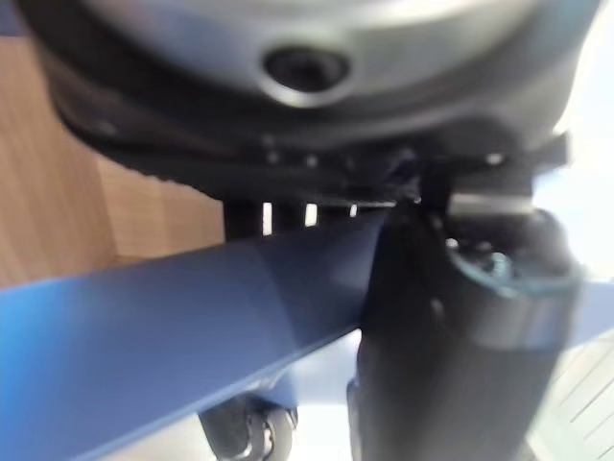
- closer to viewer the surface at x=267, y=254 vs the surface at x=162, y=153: surface at x=162, y=153
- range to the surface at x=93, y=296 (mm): 69
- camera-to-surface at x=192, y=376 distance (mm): 66
